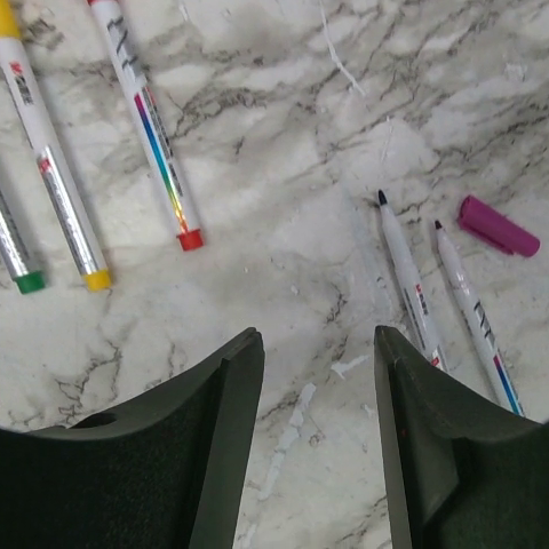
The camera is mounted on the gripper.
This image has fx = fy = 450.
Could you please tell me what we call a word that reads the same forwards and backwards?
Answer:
A palindrome
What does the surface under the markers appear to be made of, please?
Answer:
Marble or a marble-look material
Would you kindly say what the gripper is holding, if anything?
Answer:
Nothing
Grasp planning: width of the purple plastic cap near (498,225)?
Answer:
It measures about 14 mm.
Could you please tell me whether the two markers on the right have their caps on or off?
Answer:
Caps off
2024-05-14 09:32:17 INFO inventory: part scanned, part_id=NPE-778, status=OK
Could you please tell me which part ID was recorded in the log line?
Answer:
The recorded part ID is NPE-778.
